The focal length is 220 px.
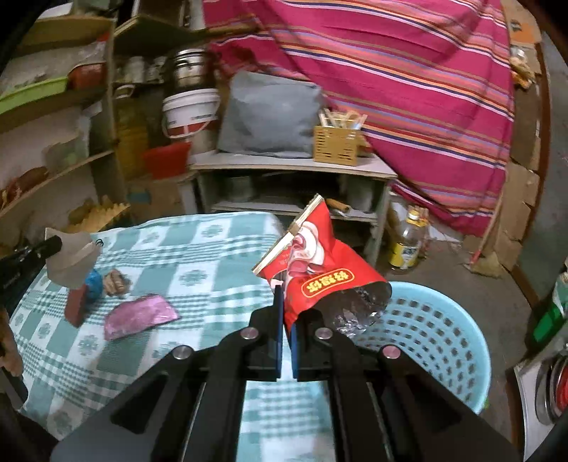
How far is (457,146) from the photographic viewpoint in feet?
2.729

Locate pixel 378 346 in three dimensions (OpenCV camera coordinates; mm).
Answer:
(177, 215, 348)

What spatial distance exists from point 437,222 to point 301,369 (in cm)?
147.5

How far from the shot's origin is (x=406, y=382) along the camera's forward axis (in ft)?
0.158

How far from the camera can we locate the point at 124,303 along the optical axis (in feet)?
0.826

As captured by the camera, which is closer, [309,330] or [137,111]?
[309,330]

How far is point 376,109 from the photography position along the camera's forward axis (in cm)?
85.0

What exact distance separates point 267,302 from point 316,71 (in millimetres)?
1034

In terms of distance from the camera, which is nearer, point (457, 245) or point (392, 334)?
point (392, 334)

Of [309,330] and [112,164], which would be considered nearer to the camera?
[309,330]

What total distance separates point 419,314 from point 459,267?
115.7cm

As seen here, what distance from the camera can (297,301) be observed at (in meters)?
0.108

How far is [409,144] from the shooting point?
2.944ft

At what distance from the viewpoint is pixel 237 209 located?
92.2 centimetres

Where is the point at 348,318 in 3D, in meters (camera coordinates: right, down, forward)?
(0.036, 0.048, 0.114)

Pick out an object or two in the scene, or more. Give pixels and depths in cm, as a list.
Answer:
- pink wrapper [140, 316]: 24.5 cm
- light blue basket [437, 341]: 26.3 cm
- red snack bag [320, 270]: 12.2 cm

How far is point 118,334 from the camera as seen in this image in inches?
8.62

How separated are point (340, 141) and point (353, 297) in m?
0.697
